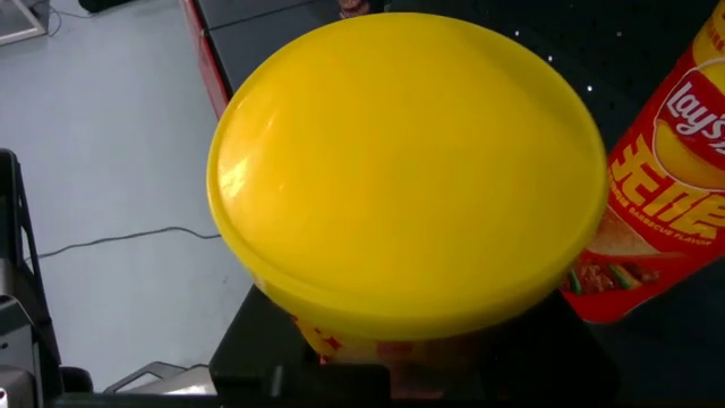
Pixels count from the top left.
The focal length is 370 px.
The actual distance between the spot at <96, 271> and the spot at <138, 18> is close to 1.6 meters.
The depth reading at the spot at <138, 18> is 2.2 meters.
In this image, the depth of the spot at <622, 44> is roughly 0.3 meters.
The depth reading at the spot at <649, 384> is 0.2 meters.
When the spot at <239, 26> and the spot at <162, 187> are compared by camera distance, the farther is the spot at <162, 187>.
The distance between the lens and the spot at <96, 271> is 1.3 meters.
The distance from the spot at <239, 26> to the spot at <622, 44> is 0.4 meters.
